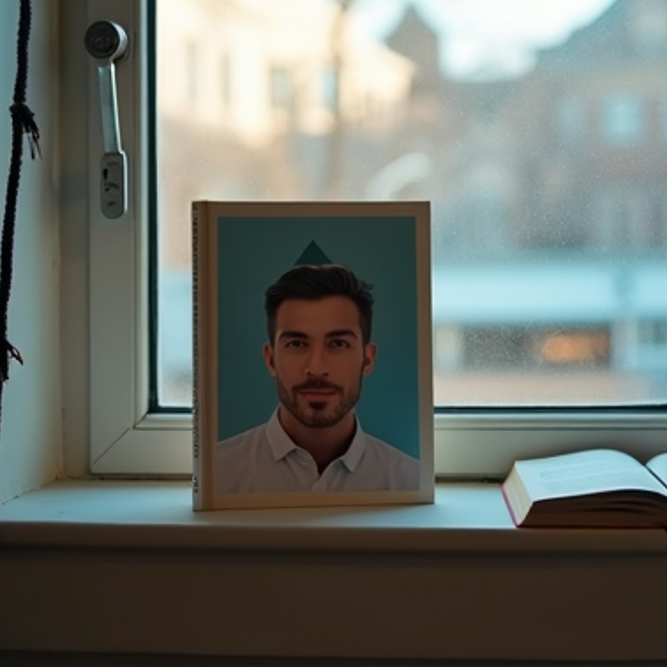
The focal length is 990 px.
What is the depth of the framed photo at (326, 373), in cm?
91.4
